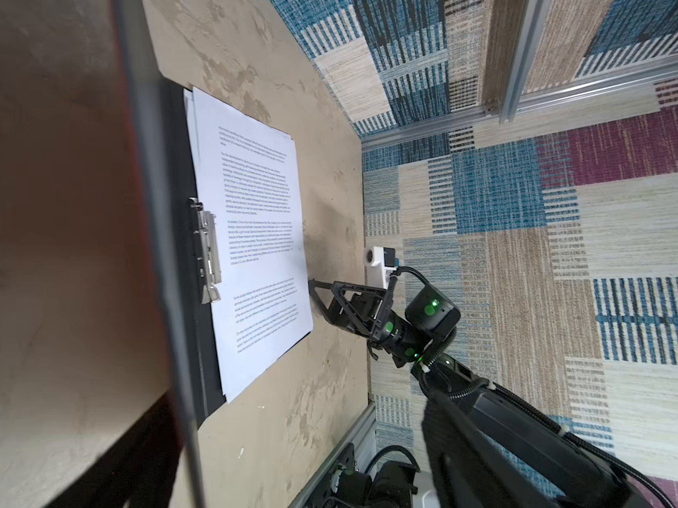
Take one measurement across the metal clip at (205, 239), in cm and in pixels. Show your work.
Actual size ≈ 9.5 cm
Edges: (201, 203), (213, 301)
Apparent size = sqrt((213 - 201)^2 + (301 - 203)^2) = 99 px
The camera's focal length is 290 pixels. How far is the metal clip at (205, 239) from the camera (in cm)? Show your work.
Depth = focal length * actual size / apparent size = 290 * 9.5 / 99 = 27.8 cm
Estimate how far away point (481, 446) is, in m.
0.071
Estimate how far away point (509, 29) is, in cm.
54.0
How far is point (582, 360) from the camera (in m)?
0.616
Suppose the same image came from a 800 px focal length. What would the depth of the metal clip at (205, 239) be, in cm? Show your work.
Depth = focal length * actual size / apparent size = 800 * 9.5 / 99 = 76.8 cm
